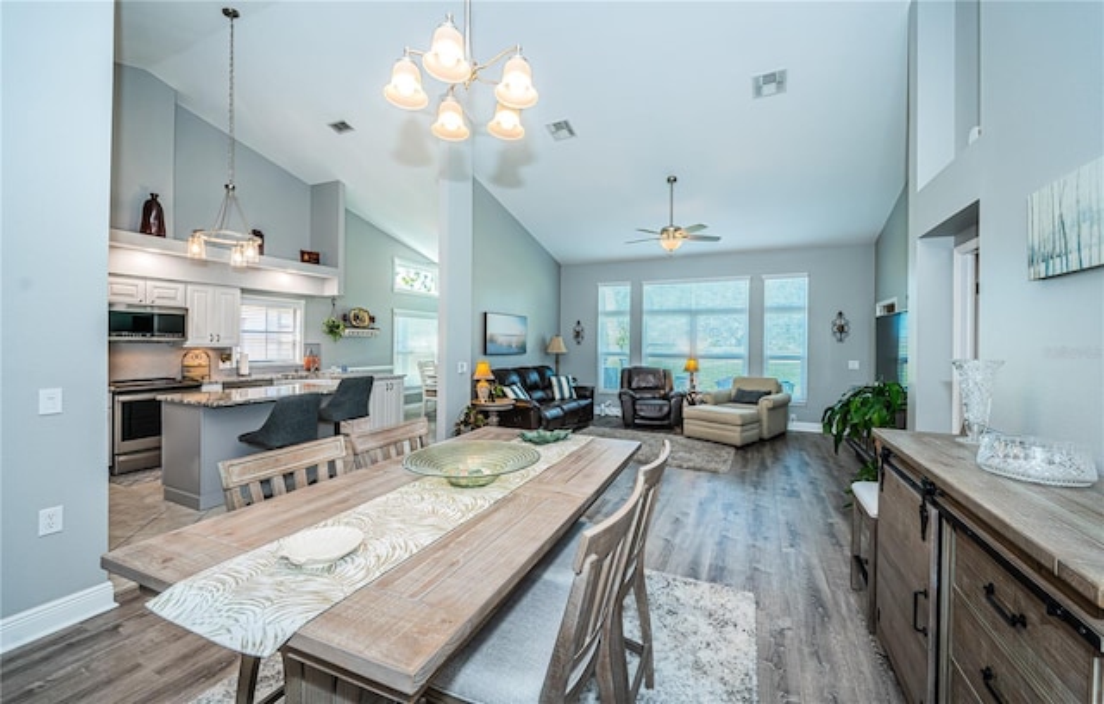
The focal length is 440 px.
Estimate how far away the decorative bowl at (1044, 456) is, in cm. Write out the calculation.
Edge pixels: (976, 453), (1097, 471)
True size ≈ 32.5 cm
Apparent size = √((1097 − 976)² + (471 − 453)²) = 122 px
Depth = focal length × true size ÷ apparent size = 440 × 32.5 ÷ 122 = 117.2 cm
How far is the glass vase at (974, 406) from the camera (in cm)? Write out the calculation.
Edge pixels: (978, 359), (972, 442)
True size ≈ 30.1 cm
Apparent size = √((978 − 972)² + (442 − 359)²) = 83 px
Depth = focal length × true size ÷ apparent size = 440 × 30.1 ÷ 83 = 159.6 cm
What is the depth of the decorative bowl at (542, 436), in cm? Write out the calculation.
Edge pixels: (519, 436), (570, 436)
True size ≈ 26.8 cm
Apparent size = 570 − 519 = 51 px
Depth = focal length × true size ÷ apparent size = 440 × 26.8 ÷ 51 = 231.2 cm
